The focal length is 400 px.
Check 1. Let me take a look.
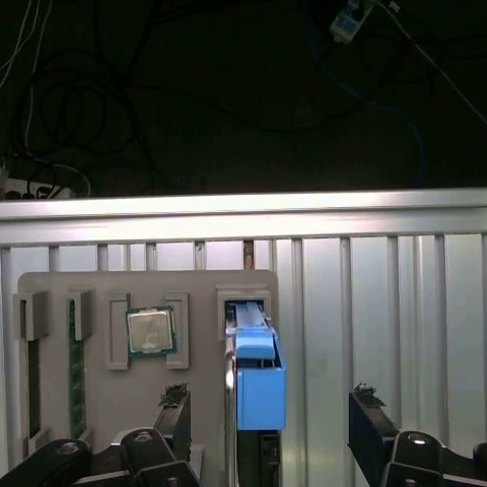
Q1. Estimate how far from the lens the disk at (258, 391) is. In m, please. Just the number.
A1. 0.171

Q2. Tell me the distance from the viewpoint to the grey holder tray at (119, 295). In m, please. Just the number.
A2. 0.310

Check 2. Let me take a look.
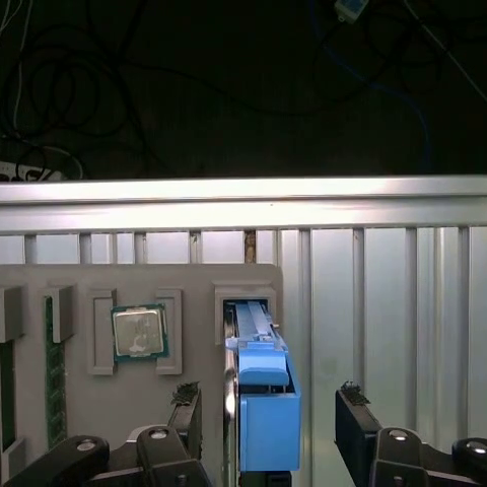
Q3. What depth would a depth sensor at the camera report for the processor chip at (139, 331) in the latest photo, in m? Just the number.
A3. 0.272

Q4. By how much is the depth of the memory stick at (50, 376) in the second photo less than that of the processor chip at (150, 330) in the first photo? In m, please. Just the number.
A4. 0.046

